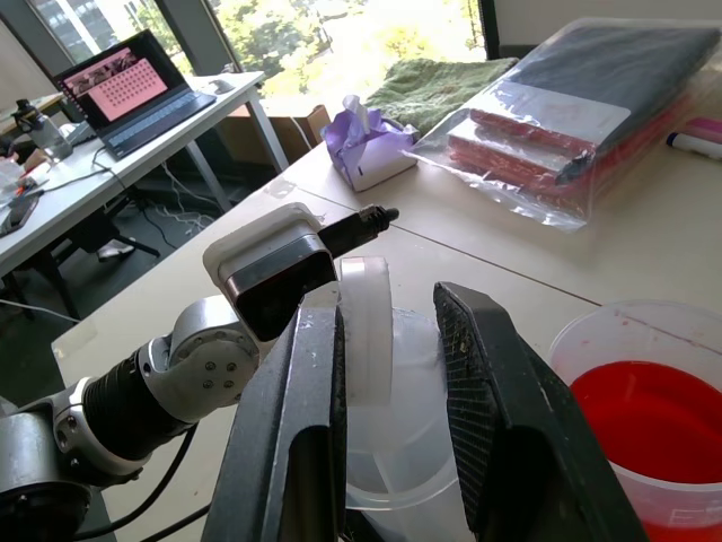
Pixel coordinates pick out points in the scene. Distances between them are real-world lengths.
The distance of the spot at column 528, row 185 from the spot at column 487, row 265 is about 0.092 m.
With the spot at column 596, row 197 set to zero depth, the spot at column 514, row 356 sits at -0.339 m.
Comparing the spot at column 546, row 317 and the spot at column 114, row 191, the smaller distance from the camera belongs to the spot at column 546, row 317.
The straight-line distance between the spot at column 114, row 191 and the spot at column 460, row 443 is 1.155 m.
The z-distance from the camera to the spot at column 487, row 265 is 0.405 m.
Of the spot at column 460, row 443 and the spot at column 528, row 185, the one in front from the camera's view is the spot at column 460, row 443.
